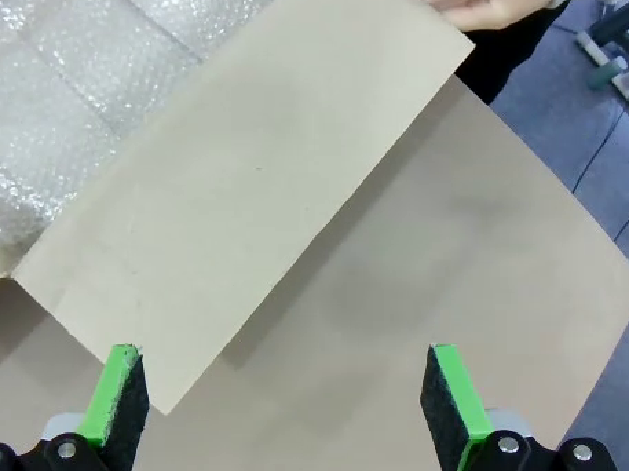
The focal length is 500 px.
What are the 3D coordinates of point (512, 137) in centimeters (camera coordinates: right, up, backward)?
(19.7, 9.8, -46.2)

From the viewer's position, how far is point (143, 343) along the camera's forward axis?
281 millimetres

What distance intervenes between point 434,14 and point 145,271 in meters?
0.280

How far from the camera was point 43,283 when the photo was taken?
0.274m

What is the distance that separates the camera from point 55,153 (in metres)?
0.369

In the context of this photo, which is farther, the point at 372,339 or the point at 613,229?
the point at 613,229

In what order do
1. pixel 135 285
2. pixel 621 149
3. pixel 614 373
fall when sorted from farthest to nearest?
pixel 621 149
pixel 614 373
pixel 135 285

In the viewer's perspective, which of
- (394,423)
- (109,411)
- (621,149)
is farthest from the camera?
(621,149)

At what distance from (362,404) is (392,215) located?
16.2cm

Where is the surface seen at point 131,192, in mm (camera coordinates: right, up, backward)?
(-113, 27, -292)

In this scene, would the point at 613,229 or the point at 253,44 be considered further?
the point at 613,229

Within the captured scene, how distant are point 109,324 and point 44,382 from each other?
0.136 m

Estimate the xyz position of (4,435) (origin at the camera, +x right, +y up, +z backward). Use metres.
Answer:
(-0.259, -0.168, -0.336)

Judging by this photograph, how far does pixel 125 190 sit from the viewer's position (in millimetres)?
291

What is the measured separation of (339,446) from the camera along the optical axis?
39.0 centimetres

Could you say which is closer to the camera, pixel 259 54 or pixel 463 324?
pixel 259 54

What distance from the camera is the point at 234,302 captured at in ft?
0.966

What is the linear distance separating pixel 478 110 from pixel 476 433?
413 mm

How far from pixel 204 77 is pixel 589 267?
41.2 centimetres

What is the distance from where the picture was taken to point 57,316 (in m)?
0.273

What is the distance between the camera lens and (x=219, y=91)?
31.1cm

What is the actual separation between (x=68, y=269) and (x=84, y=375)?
0.125 meters

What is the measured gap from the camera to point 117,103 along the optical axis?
38.5 centimetres
